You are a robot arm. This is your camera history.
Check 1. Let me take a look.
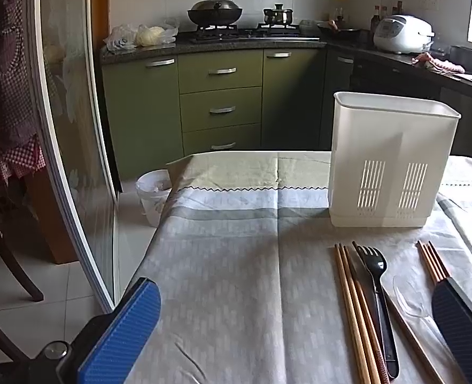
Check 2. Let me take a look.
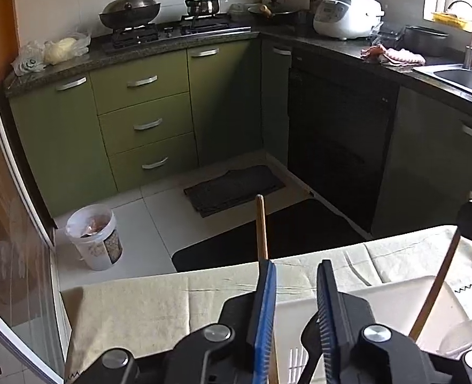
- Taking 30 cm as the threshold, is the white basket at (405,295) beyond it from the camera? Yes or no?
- No.
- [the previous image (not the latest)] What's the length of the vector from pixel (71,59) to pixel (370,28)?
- About 185.1 cm.
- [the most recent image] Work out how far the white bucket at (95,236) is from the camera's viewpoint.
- About 128.2 cm.
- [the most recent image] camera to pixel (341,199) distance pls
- About 142.9 cm.
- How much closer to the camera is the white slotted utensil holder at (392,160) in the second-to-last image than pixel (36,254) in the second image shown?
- 85.8 cm.
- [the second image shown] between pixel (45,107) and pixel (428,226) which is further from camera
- Pixel (45,107).
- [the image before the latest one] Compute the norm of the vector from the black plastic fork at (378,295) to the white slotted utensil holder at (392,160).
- About 15.2 cm.
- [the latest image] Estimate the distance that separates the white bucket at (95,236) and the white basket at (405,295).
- About 130.0 cm.
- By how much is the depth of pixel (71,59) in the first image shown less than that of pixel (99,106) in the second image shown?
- 42.3 cm.
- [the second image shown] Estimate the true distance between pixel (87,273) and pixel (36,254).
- About 26.6 cm.
